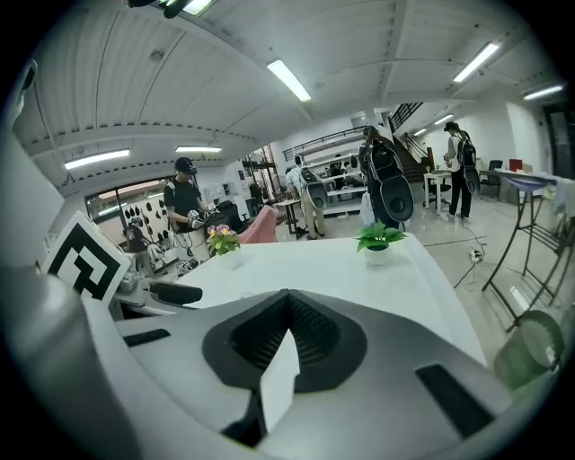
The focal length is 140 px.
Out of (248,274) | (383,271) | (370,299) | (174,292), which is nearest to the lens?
(174,292)

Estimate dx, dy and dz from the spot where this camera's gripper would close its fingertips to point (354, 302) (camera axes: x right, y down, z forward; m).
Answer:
(0.121, 0.081, 0.098)

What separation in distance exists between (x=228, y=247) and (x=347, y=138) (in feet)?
11.467

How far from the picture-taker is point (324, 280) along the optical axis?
282 mm

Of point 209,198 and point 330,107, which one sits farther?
point 209,198

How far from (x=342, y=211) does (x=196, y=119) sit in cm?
385.2

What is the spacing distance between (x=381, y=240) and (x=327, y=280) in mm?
146

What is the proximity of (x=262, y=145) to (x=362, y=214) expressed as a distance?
384.6 cm

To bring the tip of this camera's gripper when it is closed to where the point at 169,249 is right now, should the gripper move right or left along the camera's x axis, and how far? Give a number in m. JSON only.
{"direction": "left", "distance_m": 3.635}

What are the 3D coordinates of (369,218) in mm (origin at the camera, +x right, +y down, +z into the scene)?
(1234, -104, 1897)

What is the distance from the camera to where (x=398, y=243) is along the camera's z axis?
1.036 feet

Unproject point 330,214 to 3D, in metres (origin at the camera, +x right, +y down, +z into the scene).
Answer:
(1.115, -0.307, 3.579)

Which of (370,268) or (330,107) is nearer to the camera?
(370,268)

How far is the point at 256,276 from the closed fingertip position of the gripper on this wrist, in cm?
29.1

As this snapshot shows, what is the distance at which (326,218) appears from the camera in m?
3.506

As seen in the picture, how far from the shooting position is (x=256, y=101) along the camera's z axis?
211.3 cm

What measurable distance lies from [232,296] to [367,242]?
13.43 inches

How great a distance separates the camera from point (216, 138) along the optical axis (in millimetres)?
2847

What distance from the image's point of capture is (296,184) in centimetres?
223.2

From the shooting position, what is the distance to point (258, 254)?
0.506 m

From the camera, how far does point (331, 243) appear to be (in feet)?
1.432

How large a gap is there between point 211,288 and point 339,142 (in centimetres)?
371.1

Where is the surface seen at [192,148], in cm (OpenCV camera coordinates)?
(-224.2, -179.2, 251.9)

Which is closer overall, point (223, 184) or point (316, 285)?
point (316, 285)

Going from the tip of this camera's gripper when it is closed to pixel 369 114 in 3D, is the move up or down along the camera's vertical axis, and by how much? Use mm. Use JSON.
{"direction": "up", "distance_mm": 2922}

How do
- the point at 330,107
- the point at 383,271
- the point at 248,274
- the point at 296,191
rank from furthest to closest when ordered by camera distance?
the point at 330,107
the point at 296,191
the point at 248,274
the point at 383,271

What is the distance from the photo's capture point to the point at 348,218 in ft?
9.977
